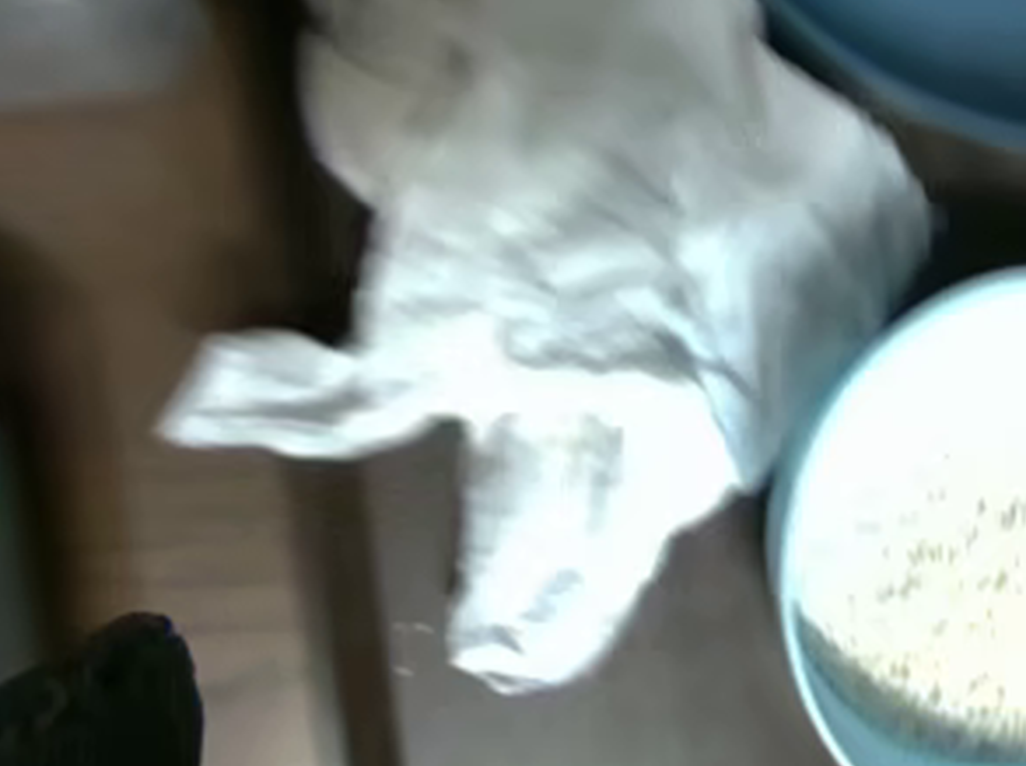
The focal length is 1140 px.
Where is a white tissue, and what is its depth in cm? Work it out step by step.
Pixel: (649, 215)
Edges: (306, 93), (771, 458)
Apparent size = √((771 - 306)² + (458 - 93)²) = 591 px
Actual size ≈ 12.3 cm
Distance from the camera = focal length · actual size / apparent size = 1140 · 12.3 / 591 = 23.7 cm
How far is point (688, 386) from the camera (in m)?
0.229
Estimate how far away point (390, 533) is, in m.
0.245
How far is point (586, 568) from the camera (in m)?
0.238
